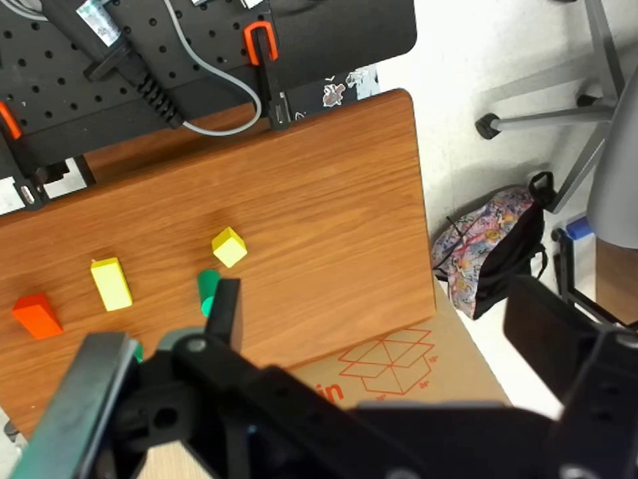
**Question:** How far away does the point at (218, 79) sit from the point where this was shot? Roughly is fine.
**Answer:** 49 cm

**Question:** How far away does the point at (494, 34) sit from the point where this was shot? Roughly is fine.
**Answer:** 125 cm

**Question:** How far away does the point at (426, 412) sit from the point where this was shot? Roughly is fine.
**Answer:** 9 cm

